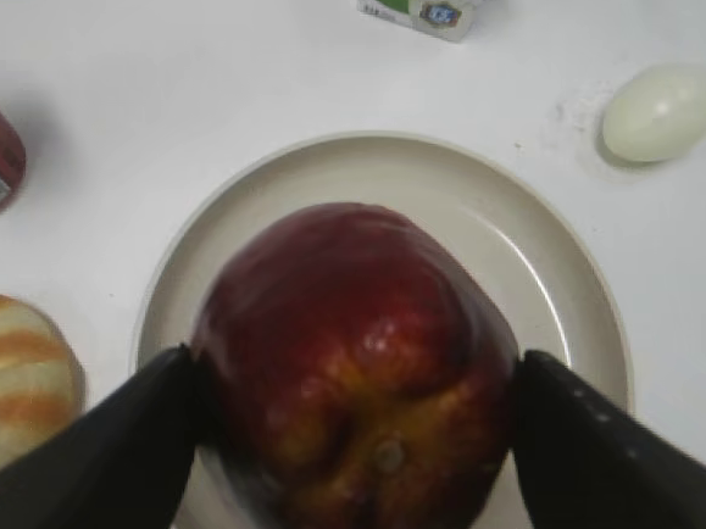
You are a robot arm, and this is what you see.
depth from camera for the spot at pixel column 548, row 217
0.250 metres.
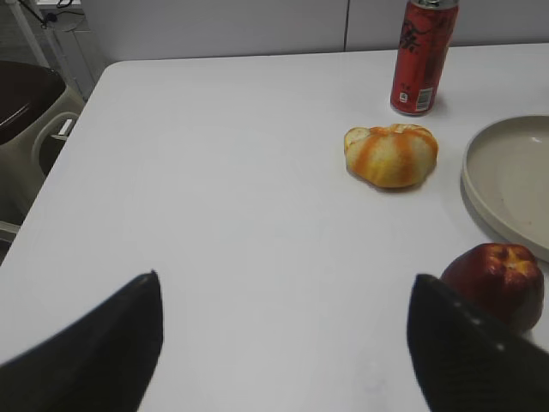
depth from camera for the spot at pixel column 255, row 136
0.552 metres.
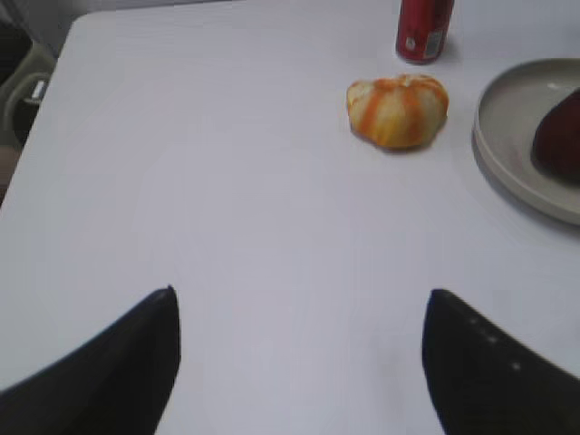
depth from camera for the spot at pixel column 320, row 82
0.542 metres.
